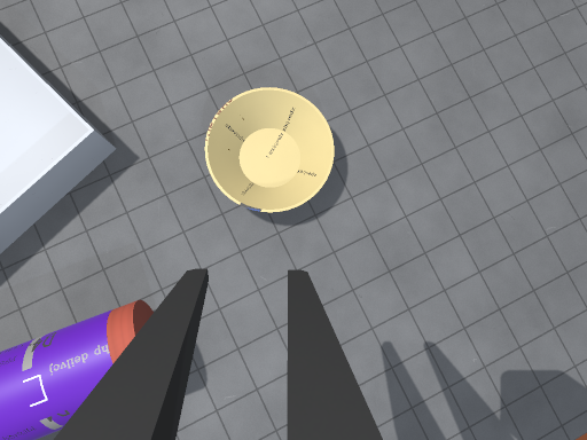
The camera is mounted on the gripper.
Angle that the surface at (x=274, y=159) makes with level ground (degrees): 0
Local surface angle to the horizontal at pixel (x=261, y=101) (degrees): 48
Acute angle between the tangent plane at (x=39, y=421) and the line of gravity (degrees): 53
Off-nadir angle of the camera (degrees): 8
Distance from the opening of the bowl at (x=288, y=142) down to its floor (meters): 0.021
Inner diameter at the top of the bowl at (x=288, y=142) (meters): 0.082
